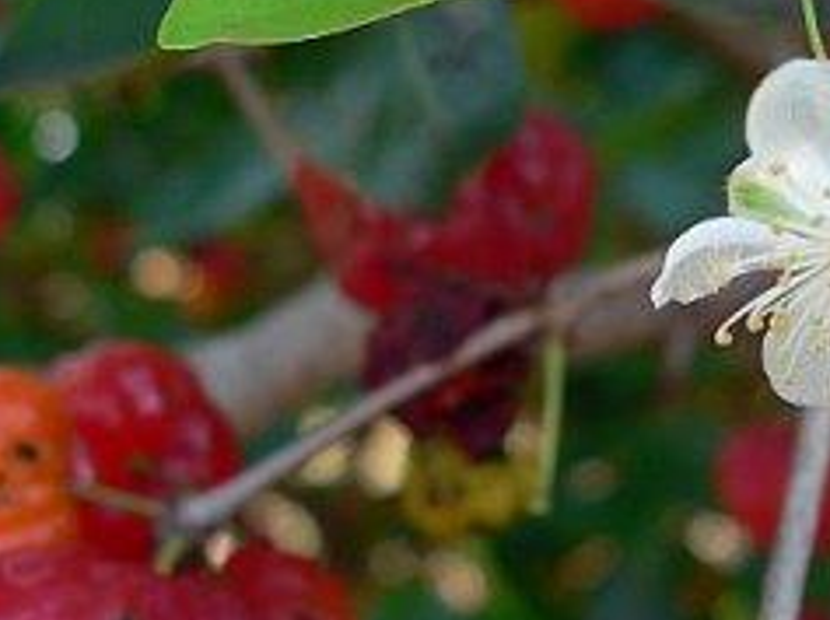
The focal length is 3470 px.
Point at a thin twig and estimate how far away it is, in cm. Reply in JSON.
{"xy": [390, 397], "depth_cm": 27.8}
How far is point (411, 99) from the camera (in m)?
0.309
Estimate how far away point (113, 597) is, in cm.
27.3
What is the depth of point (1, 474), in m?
0.290
